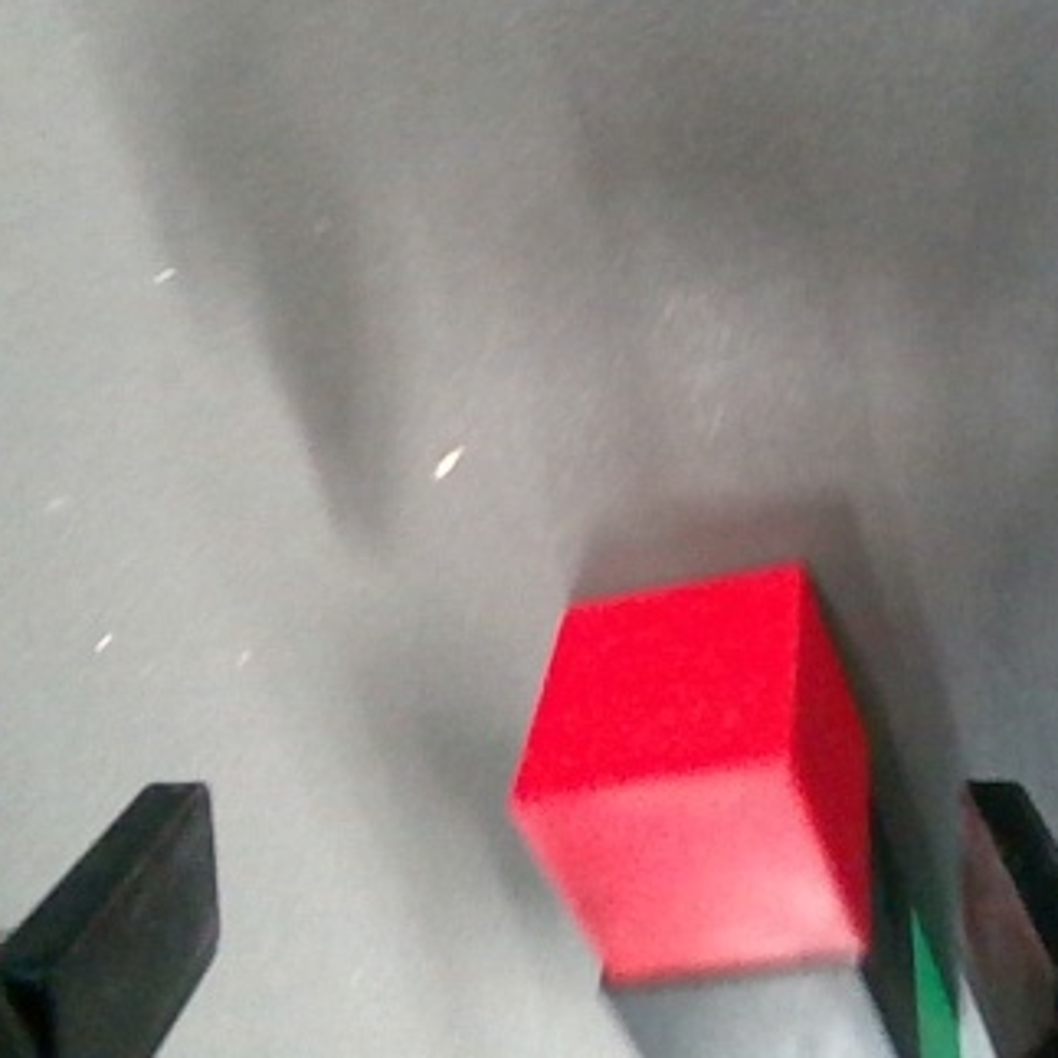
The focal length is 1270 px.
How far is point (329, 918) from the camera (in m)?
0.21
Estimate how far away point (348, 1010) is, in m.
0.22
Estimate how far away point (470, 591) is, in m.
0.17
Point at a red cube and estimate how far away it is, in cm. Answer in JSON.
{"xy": [689, 800], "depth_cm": 13.7}
